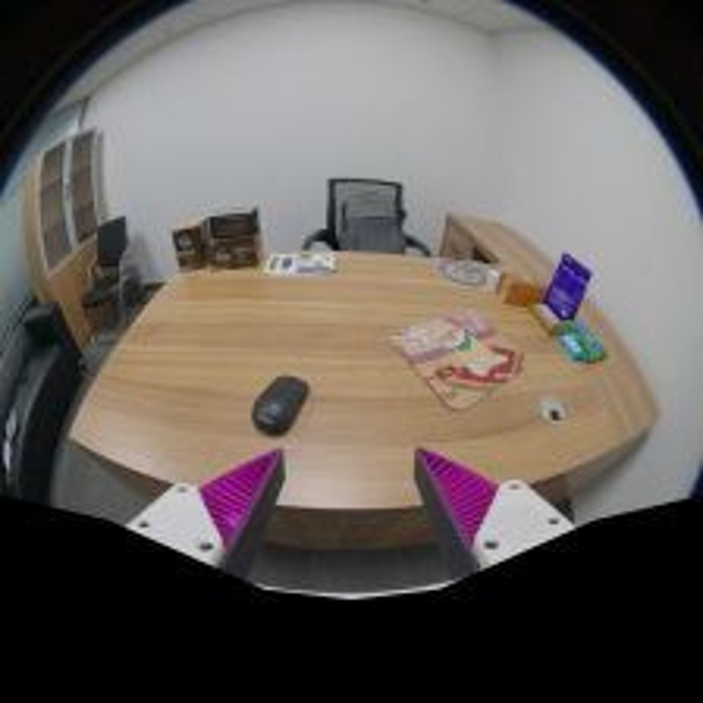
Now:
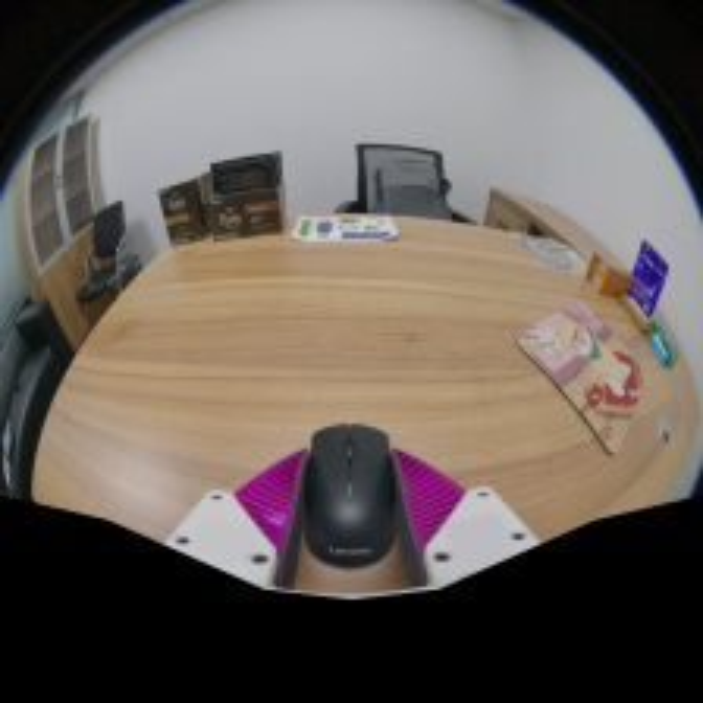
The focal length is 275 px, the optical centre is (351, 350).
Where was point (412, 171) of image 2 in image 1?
[373, 203]
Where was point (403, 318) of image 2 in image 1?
[318, 324]
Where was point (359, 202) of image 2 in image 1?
[328, 230]
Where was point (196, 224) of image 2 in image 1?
[198, 257]
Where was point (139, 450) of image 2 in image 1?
[171, 388]
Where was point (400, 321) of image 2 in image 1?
[316, 326]
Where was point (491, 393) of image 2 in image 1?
[357, 364]
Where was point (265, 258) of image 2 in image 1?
[245, 286]
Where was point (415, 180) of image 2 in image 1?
[375, 212]
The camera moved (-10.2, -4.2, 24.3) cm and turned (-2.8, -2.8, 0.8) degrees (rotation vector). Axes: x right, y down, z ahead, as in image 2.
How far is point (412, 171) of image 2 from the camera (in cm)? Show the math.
Same point in image 1: (373, 203)
Lens distortion: too large to triangulate
Depth by eye ≈ 99.8 cm
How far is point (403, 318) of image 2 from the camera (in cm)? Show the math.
Same point in image 1: (318, 324)
Lens distortion: small
Without the rotation = (318, 324) rotated by (2.8, 2.8, -0.8) degrees = (331, 311)
Shift in x = 331 - 403 = -72 px
Pixels from centre = 331 - 351 = -20 px
Depth = (focal length · move right - pixels from centre · move ahead) / shift = (275 · (-10.2) - (-20) · 24.3) / (-72) = (-2805 - (-486)) / (-72) = -2319 / (-72) = 32.2 cm
